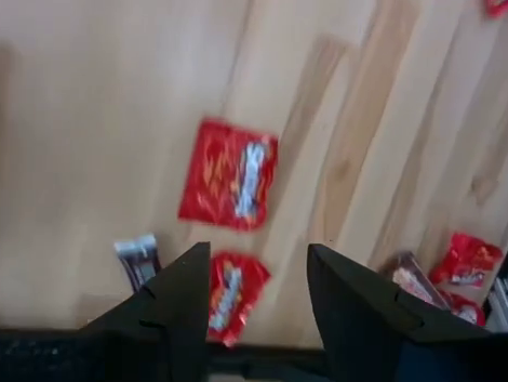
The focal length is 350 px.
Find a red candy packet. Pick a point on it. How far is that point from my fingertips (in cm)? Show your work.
Where the fingertips would meet: pixel (261, 258), depth ≈ 11.0 cm
Red candy packet: pixel (475, 257), depth ≈ 35.4 cm
Ahead = object depth - fingertip depth = 35.4 - 11.0 = 24.4 cm
Right of the fingertips ≈ 24.1 cm
Down from the fingertips ≈ 4.2 cm
Straight-line distance = √(ahead² + right² + down²) = √(24.4² + 24.1² + 4.2²) = 34.6 cm
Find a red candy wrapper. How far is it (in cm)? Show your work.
Pixel: (234, 154)
Edges: (219, 224), (242, 130)
Apparent span = √((242 - 219)² + (224 - 130)²) = 97 px
Actual span ≈ 7.8 cm
Depth = focal length × actual span / apparent span = 350 × 7.8 / 97 = 28.1 cm
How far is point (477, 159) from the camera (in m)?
0.352
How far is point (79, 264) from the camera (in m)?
0.267
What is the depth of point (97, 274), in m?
0.274
